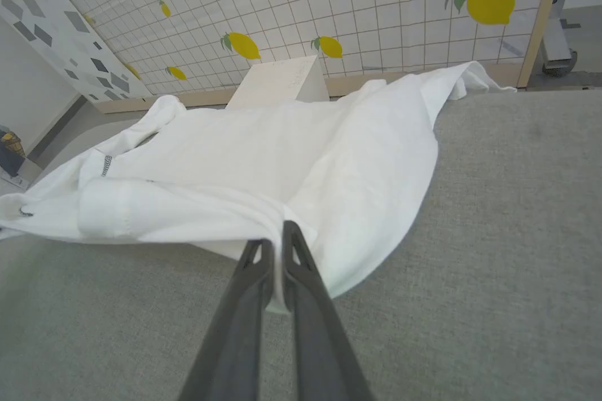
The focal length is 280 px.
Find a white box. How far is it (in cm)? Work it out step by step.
Position in the image: (281, 82)
Edges: (239, 85), (324, 77)
Apparent size = √((324 - 239)² + (85 - 77)²) = 85 px
Actual size ≈ 25.1 cm
Depth = focal length × actual size / apparent size = 280 × 25.1 / 85 = 82.7 cm
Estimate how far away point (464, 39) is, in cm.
58.7
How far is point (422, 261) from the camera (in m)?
0.160
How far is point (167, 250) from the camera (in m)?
0.245
